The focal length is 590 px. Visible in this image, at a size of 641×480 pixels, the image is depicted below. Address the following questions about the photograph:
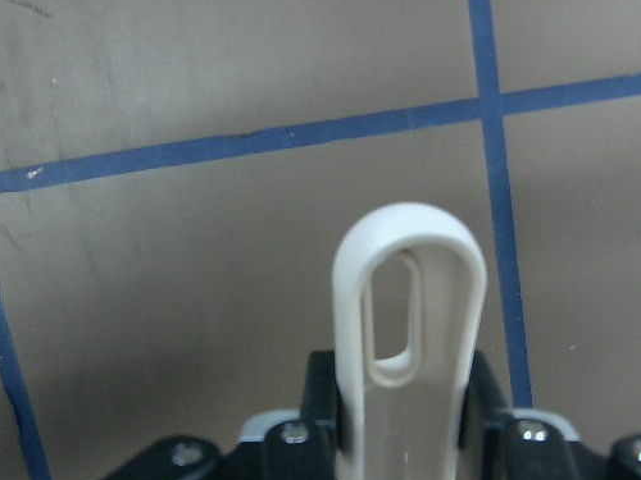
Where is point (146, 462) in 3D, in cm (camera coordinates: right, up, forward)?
(-2.9, -3.7, 9.9)

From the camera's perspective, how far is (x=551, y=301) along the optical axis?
0.879ft

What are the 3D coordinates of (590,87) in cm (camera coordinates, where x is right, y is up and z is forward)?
(11.9, 6.7, 25.7)

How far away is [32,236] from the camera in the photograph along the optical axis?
0.267 metres

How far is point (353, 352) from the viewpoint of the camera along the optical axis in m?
0.130

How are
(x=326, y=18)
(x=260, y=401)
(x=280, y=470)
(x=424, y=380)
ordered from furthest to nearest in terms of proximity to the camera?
(x=260, y=401)
(x=326, y=18)
(x=424, y=380)
(x=280, y=470)

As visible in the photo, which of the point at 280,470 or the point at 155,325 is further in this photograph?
the point at 155,325

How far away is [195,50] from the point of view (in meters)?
0.257

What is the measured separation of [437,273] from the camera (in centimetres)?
13.0

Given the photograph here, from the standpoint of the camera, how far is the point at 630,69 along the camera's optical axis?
25.5 centimetres

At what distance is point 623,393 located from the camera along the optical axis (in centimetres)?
27.2

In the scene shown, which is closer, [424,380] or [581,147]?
[424,380]

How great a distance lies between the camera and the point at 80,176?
26.3 cm

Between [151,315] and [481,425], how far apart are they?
18.6 cm

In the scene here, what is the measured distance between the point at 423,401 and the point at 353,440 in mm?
21

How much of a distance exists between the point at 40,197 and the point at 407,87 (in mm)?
167

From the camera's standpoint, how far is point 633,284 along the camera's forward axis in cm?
26.6

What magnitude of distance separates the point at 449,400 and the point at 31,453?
0.223 meters

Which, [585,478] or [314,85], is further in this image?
[314,85]

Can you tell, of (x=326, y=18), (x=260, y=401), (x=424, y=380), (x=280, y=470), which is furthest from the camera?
(x=260, y=401)

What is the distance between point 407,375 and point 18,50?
0.218 m

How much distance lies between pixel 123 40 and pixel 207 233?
8.9 cm

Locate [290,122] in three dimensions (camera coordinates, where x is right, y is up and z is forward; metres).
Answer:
(-0.013, 0.051, 0.260)
